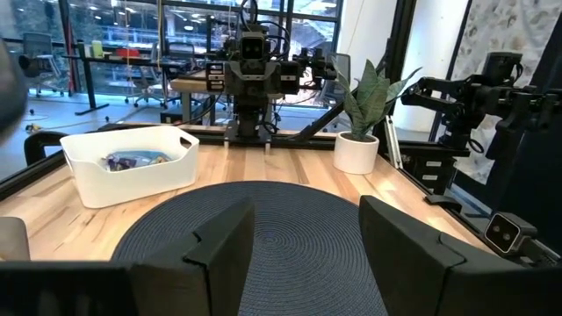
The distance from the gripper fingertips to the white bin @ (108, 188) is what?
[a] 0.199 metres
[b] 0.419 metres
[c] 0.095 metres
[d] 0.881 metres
b
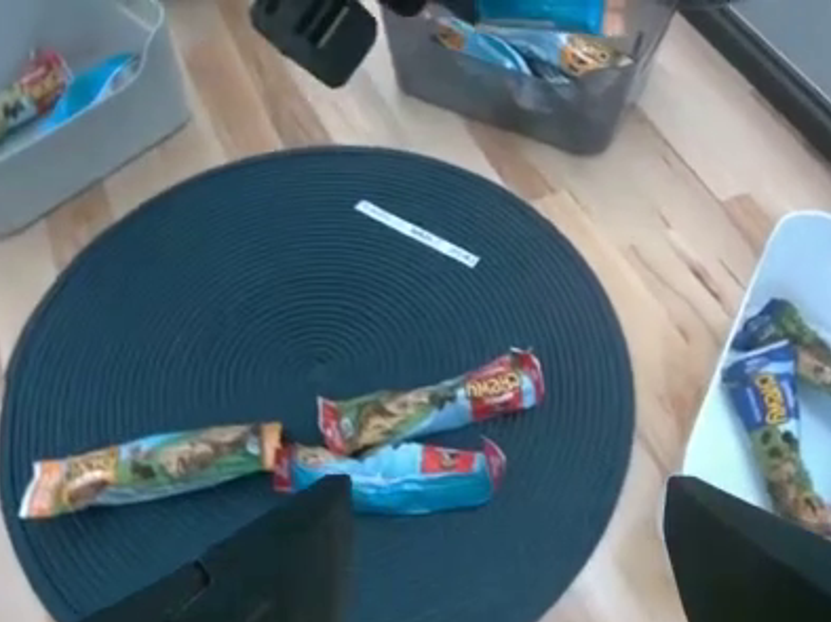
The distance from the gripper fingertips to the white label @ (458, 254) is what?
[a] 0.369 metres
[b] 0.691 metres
a
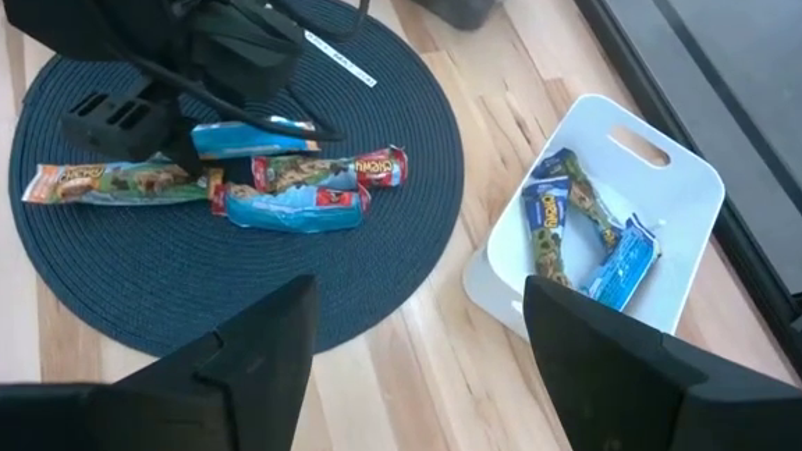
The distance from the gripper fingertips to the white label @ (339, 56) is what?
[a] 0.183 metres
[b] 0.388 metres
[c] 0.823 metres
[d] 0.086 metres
b
